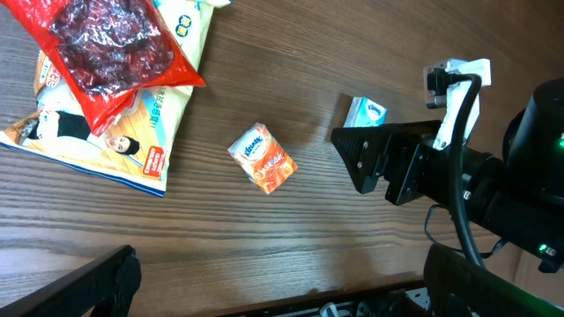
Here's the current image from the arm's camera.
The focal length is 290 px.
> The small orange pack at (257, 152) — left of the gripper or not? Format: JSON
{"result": true}
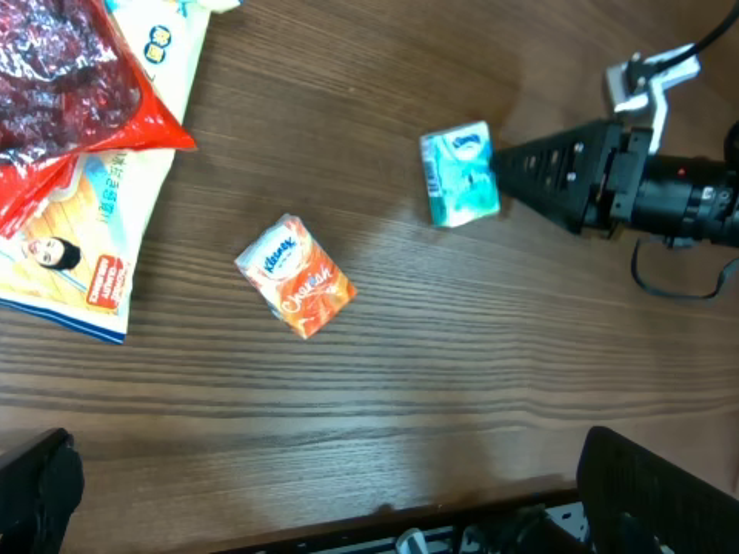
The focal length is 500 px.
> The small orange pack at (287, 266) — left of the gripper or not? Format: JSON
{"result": true}
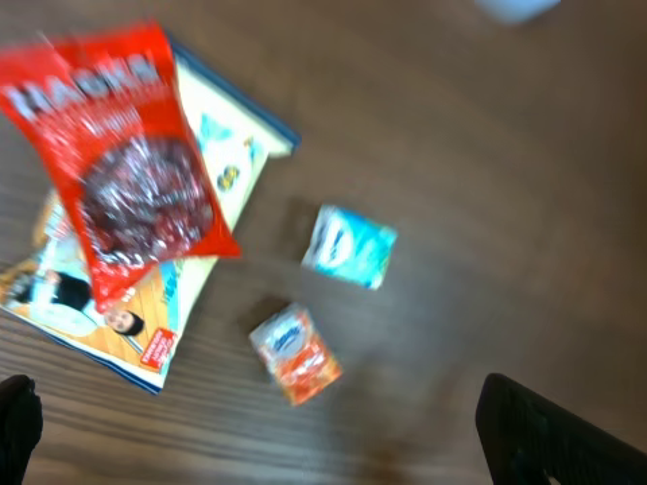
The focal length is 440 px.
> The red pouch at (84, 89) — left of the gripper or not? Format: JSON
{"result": true}
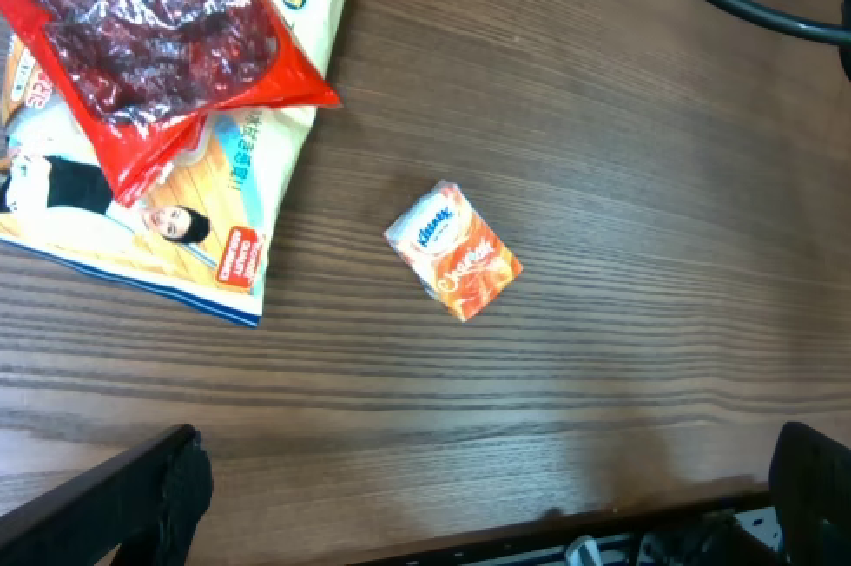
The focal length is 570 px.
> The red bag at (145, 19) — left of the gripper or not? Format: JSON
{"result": true}
